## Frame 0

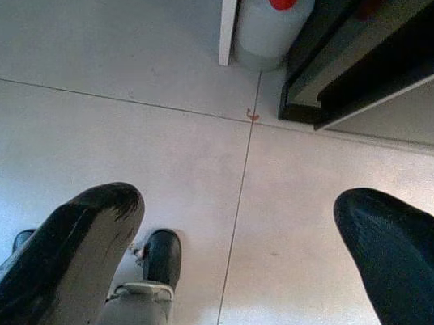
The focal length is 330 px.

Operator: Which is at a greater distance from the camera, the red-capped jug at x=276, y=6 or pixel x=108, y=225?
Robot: the red-capped jug at x=276, y=6
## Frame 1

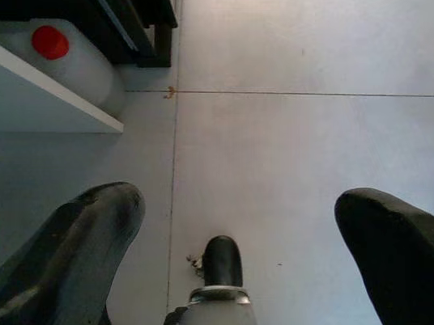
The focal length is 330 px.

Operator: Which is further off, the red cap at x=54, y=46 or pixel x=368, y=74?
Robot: pixel x=368, y=74
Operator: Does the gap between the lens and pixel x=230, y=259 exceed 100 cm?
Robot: no
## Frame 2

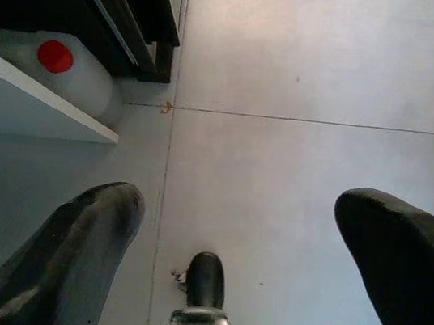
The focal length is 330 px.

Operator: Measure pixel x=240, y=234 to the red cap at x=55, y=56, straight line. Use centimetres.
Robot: 45.2 cm
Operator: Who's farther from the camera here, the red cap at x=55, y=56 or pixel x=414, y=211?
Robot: the red cap at x=55, y=56
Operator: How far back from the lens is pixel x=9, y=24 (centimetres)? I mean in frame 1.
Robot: 45.9 cm
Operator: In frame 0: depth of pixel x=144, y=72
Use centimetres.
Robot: 68.4 cm
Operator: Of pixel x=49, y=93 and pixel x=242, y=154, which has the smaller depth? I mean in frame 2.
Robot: pixel x=49, y=93
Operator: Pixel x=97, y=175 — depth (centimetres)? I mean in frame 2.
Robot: 66.9 cm
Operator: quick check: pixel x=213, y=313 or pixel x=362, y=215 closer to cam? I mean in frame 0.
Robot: pixel x=362, y=215
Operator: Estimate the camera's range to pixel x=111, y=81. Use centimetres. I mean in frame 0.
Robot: 68.1 cm
